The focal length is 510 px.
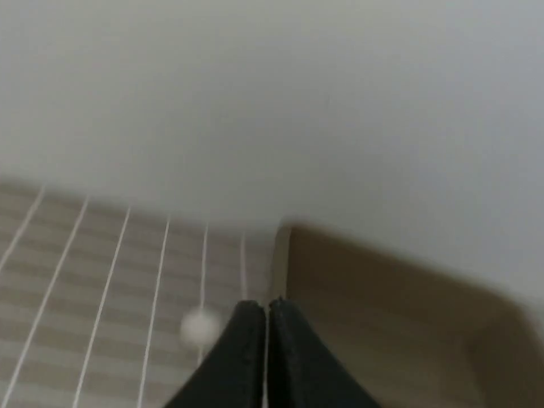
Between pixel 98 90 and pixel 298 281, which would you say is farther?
pixel 298 281

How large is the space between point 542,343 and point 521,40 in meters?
0.295

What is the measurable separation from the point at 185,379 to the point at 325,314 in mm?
179

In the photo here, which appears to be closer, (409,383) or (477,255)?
(409,383)

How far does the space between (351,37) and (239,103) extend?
0.417ft

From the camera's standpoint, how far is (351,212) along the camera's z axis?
2.047 ft

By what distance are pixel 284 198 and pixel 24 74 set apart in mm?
303

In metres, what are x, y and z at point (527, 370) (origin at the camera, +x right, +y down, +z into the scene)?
(0.247, 0.162, 0.502)

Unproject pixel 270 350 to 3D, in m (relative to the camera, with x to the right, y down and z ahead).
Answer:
(0.000, 0.030, 0.103)

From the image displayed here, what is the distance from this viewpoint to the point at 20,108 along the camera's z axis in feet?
1.702

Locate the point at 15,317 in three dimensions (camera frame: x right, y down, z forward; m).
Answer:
(-0.206, 0.092, 0.407)

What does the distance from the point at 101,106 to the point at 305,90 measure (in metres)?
0.209

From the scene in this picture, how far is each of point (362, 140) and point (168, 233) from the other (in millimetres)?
236

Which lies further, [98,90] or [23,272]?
[98,90]

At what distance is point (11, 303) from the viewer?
1.364 feet

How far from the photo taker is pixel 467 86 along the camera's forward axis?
53.2 centimetres

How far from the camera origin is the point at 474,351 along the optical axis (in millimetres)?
571

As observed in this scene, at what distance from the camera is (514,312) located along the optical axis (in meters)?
0.556

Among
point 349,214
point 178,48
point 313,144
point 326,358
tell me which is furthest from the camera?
point 349,214

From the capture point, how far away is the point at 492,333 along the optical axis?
1.854 feet

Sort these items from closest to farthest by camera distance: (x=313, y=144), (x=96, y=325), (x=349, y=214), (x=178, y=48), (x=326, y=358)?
1. (x=326, y=358)
2. (x=96, y=325)
3. (x=178, y=48)
4. (x=313, y=144)
5. (x=349, y=214)

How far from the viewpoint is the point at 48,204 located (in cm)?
52.6

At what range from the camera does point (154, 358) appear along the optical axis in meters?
0.427
